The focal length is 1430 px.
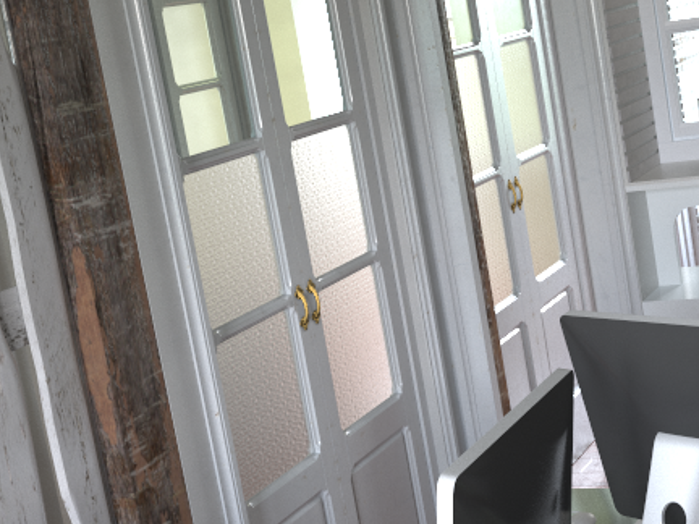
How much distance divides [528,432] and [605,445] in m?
0.64

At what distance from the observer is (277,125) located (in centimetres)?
372

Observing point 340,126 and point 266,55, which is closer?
point 266,55

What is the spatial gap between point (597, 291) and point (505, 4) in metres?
1.49

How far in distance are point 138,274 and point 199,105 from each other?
0.54 metres

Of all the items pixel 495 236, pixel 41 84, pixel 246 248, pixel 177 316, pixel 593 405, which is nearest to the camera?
pixel 593 405

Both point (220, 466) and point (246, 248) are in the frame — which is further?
point (246, 248)

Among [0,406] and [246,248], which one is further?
[246,248]

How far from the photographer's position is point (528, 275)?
5.17m

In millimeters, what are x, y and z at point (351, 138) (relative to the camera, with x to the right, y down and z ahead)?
(8, -355, 4102)

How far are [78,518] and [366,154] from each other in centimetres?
158

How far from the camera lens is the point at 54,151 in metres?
2.91

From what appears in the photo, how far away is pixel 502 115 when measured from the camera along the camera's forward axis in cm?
507

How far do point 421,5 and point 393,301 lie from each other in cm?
88

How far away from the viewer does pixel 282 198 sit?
146 inches

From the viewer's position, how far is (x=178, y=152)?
11.0 feet

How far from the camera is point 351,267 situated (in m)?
4.02

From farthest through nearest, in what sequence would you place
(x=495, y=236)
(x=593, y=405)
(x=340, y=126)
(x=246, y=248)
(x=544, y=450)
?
(x=495, y=236) → (x=340, y=126) → (x=246, y=248) → (x=593, y=405) → (x=544, y=450)

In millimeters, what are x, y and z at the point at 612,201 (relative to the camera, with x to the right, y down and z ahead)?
(752, -174, 4060)

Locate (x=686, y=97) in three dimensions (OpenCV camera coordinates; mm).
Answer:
(1020, -497, 4274)

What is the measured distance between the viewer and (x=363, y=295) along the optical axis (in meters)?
4.09

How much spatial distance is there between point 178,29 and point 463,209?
4.07 feet

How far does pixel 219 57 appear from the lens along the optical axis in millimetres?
3532
